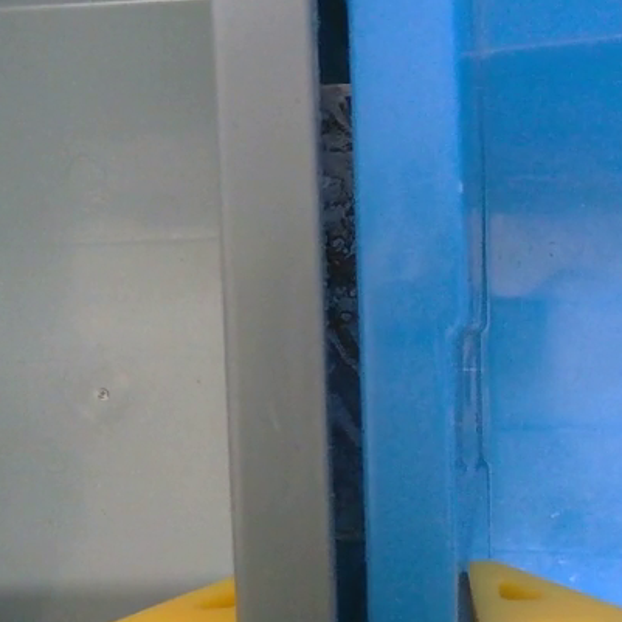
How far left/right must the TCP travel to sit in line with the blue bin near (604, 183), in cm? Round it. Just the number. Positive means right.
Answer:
+6
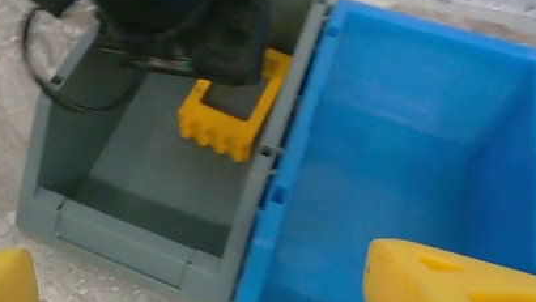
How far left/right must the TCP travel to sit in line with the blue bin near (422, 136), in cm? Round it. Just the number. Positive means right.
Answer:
+19
